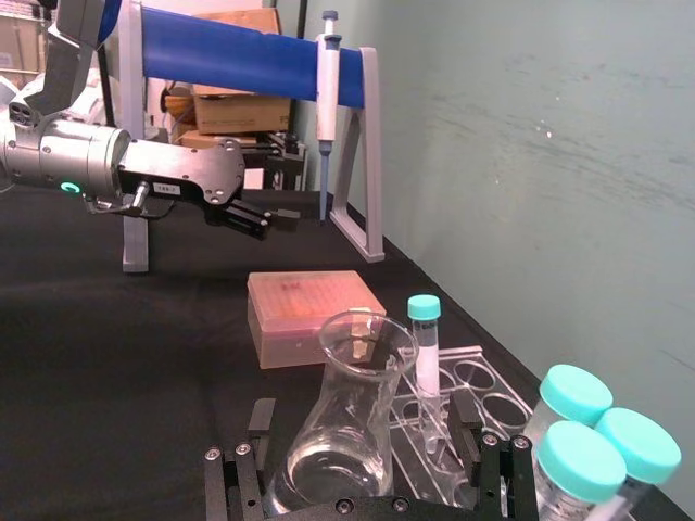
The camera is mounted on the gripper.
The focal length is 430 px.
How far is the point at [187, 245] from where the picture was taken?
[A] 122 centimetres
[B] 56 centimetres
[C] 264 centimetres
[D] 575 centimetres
B
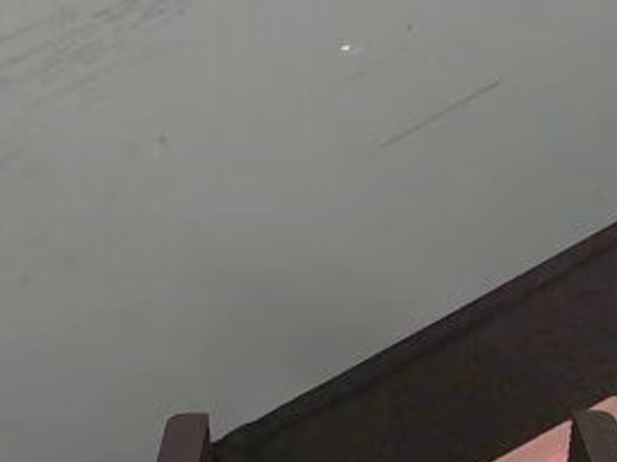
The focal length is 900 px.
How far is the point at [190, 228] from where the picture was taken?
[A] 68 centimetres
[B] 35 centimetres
A
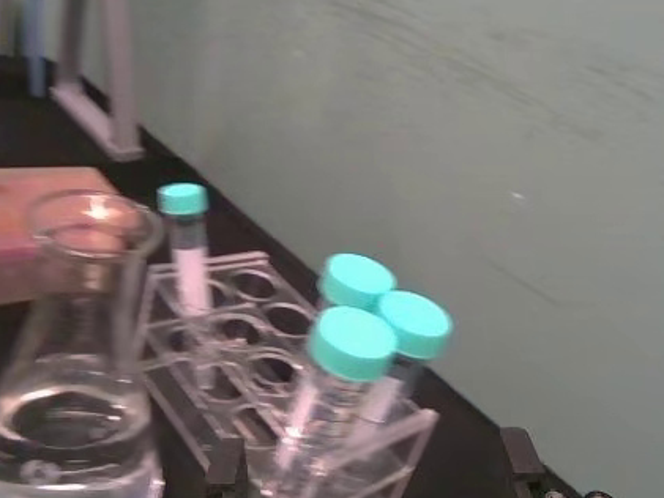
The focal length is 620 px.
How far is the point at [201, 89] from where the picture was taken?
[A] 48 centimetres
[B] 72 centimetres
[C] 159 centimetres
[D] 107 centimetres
D
